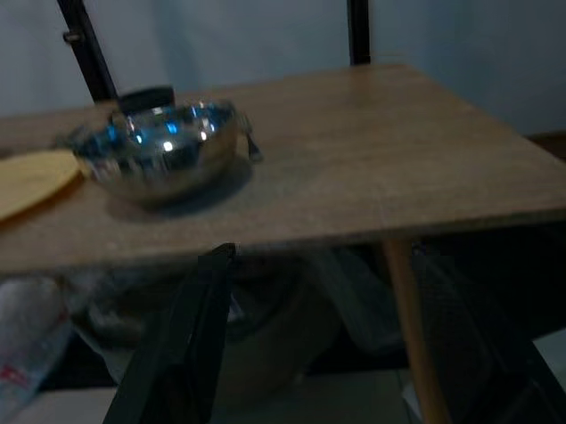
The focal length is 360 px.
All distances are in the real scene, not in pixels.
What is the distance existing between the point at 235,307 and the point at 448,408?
0.56m

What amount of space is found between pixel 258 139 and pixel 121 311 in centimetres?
39.8

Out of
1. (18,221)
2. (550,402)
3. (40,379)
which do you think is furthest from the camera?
(40,379)

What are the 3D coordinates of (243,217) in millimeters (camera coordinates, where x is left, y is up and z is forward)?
(33, -4, 299)

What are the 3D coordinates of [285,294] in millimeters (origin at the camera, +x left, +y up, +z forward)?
(-5, -153, 675)

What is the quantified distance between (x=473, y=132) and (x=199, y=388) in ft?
1.32

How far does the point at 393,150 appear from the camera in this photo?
14.72 inches

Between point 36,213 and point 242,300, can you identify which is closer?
point 36,213

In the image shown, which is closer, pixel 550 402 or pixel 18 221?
pixel 550 402

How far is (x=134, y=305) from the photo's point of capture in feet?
2.08

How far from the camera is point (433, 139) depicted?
383 millimetres

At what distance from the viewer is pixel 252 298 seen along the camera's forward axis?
637 mm

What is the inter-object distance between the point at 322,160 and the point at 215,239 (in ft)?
0.51

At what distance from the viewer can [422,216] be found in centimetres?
26.5

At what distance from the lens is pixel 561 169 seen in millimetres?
290

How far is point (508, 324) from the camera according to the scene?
2.92 inches

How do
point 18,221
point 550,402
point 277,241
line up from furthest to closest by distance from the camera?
point 18,221, point 277,241, point 550,402

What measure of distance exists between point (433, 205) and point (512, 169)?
0.287 feet

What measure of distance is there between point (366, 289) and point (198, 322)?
2.991ft

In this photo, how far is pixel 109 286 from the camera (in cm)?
69.5

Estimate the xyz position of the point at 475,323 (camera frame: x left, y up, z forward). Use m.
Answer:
(-0.039, -0.023, 0.073)

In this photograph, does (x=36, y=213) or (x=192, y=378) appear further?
(x=36, y=213)

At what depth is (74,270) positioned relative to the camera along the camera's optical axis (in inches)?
12.16
